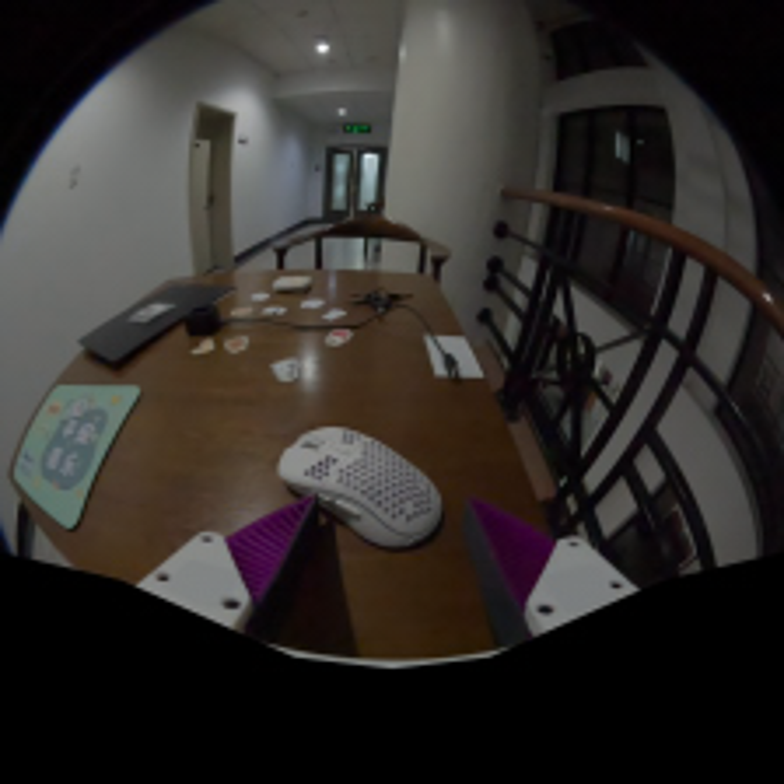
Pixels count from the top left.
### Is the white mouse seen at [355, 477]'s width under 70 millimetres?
yes

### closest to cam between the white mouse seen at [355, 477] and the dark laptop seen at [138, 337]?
The white mouse is the nearer one.

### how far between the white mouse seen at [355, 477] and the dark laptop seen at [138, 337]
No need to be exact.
About 44 centimetres apart.

